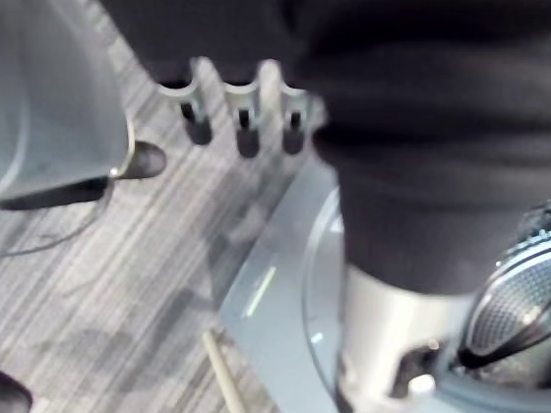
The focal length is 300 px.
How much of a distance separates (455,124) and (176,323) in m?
0.62

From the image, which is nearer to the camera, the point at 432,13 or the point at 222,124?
the point at 432,13

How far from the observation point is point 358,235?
0.06m

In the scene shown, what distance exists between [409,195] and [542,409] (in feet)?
0.81

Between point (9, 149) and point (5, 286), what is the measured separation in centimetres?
47.8

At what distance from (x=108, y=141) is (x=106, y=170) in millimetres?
33

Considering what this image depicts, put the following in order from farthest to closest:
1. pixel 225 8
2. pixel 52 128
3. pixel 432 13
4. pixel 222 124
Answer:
1. pixel 222 124
2. pixel 52 128
3. pixel 225 8
4. pixel 432 13

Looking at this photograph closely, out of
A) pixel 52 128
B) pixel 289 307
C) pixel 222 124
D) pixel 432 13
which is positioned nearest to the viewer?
pixel 432 13

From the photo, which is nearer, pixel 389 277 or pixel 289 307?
pixel 389 277

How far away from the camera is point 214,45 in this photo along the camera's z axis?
74mm

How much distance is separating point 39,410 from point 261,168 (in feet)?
1.90

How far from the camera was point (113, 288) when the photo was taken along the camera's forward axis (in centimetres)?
52.4

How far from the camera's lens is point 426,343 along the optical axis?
2.51 inches

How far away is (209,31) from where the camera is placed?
7.0cm

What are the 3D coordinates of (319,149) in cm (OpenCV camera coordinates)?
(0.9, -1.2, 6.3)

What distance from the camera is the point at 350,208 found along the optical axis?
0.202ft

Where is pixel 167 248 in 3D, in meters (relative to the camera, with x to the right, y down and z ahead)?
(-0.202, 0.079, 0.555)

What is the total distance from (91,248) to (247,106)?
0.49 meters

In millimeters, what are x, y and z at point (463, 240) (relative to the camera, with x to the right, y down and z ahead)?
(34, 6, 52)

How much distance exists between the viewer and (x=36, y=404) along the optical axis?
0.49 m

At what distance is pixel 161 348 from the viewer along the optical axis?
565 millimetres

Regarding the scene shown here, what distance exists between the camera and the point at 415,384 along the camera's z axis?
67mm

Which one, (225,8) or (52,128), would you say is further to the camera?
(52,128)
